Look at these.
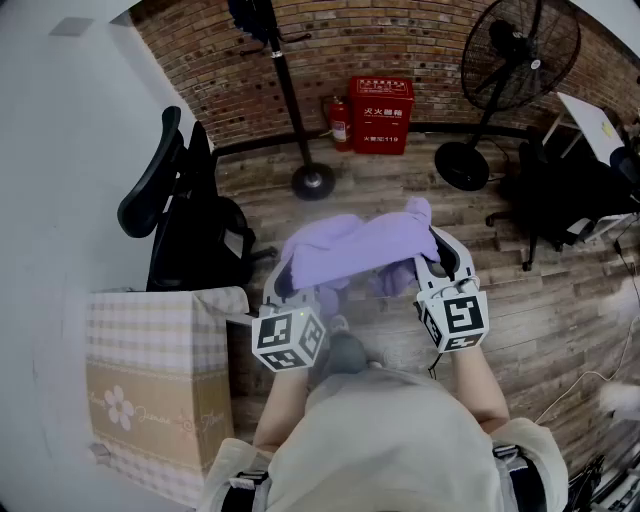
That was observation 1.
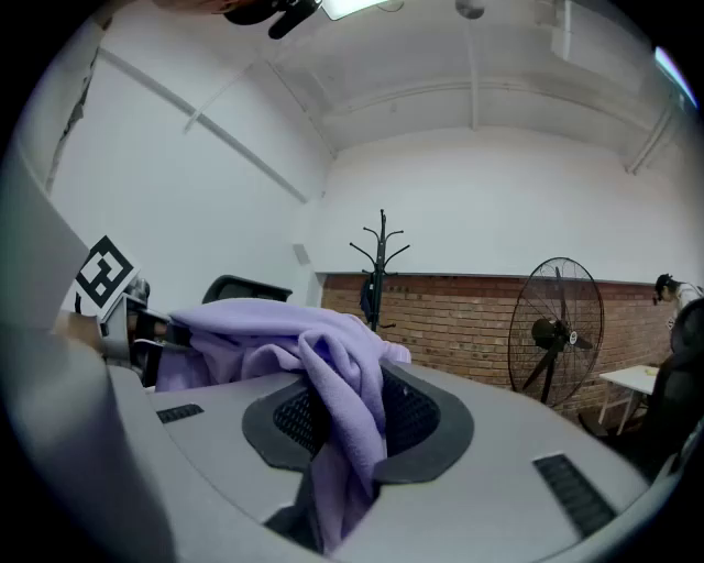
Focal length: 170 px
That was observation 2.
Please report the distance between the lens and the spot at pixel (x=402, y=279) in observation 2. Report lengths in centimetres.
135.8 cm
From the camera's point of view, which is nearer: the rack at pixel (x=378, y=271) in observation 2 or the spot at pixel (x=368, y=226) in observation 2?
The rack at pixel (x=378, y=271) in observation 2
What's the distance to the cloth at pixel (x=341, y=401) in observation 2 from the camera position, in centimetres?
7.5 cm
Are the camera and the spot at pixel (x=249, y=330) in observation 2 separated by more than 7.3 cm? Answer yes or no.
Yes
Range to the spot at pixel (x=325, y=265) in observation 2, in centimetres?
157.0 cm
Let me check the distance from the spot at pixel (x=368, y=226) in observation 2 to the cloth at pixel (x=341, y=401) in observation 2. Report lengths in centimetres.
148.1 cm
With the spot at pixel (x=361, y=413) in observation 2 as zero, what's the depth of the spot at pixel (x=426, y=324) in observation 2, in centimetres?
111.5 cm
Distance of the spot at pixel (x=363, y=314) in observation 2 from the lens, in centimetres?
143.9 cm
